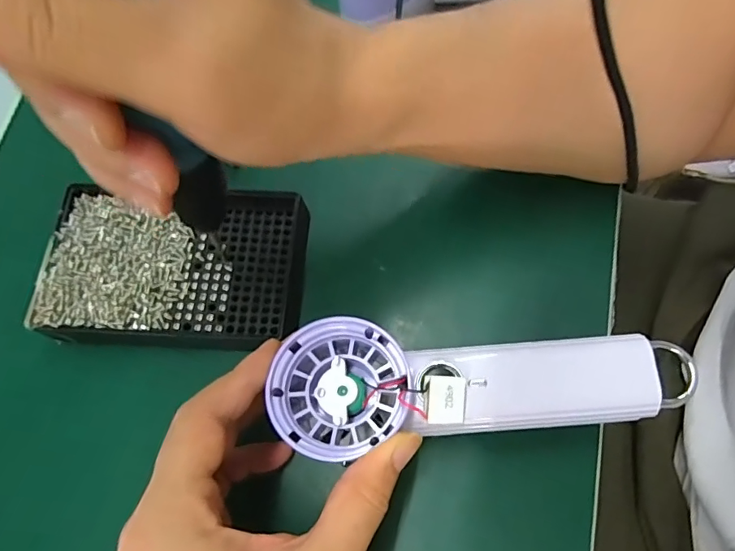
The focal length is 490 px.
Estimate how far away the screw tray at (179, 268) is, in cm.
27.3
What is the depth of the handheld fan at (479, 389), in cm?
21.9
